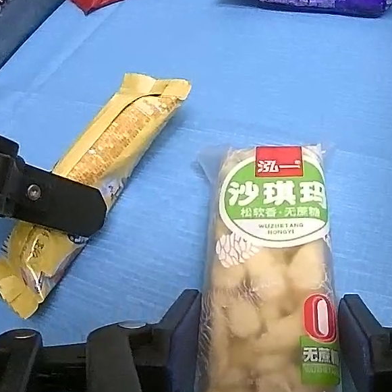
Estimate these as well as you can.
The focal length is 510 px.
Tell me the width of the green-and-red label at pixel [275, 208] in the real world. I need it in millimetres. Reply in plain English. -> The breadth of the green-and-red label at pixel [275, 208] is about 33 millimetres.
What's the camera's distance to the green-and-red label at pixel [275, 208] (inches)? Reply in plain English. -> Relative to the camera, the green-and-red label at pixel [275, 208] sits at a depth of 6.0 inches.
